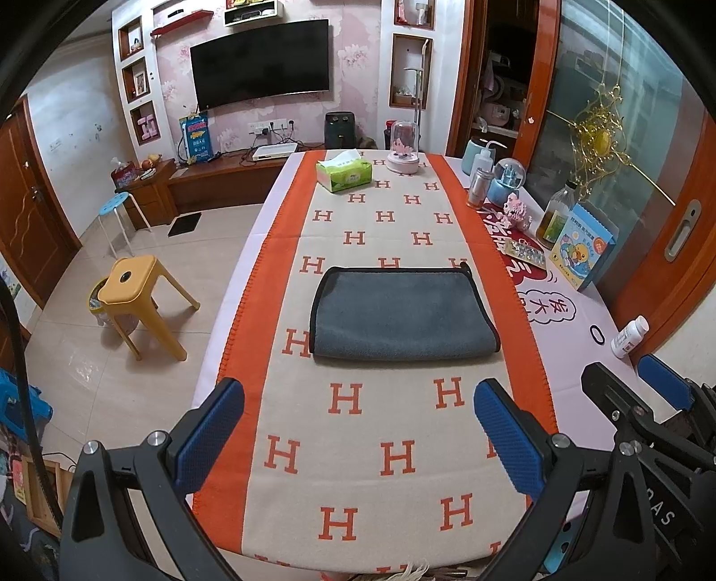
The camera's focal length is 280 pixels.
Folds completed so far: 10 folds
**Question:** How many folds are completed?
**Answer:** 10 folds have been completed.

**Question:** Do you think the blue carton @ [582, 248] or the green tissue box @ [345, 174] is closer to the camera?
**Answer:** the blue carton

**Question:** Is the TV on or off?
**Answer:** Off

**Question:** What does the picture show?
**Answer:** Two dark gripper arms reach over a long table with a patterned runner and a grey cloth, in a living room with a wall-mounted TV.

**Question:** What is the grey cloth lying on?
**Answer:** The grey cloth is lying on the beige and orange table runner.

